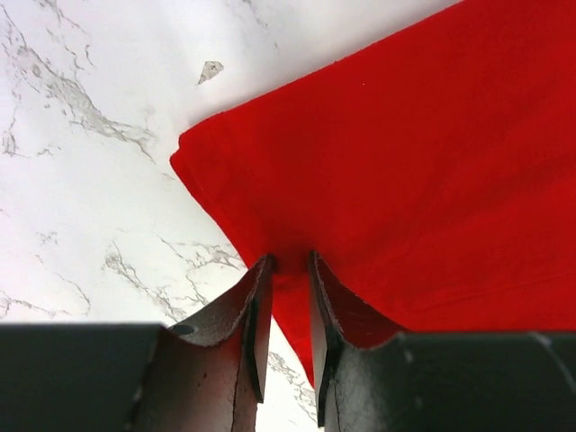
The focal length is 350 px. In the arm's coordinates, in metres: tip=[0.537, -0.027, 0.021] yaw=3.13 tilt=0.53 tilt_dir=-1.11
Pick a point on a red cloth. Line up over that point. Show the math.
Red cloth: pixel (417, 161)
Where the gripper would land: (291, 256)
Offset right in the picture: about 0.046 m
Offset up in the picture: about 0.044 m
Picture right, in the arm's axes = (cos(yaw), sin(yaw)) = (cos(3.13), sin(3.13)) = (-1.000, 0.012)
Picture up, in the arm's axes = (-sin(yaw), cos(yaw)) = (-0.012, -1.000)
Move = offset right * picture right + offset up * picture up = 0.046 * (-1.000, 0.012) + 0.044 * (-0.012, -1.000) = (-0.047, -0.043) m
Goal = tip + move = (0.537, -0.027) + (-0.047, -0.043) = (0.490, -0.070) m
Distance to move = sqrt((-0.047)^2 + (-0.043)^2) = 0.064 m
Lined up already (within 0.02 m)? 0.064 >= 0.02, so no
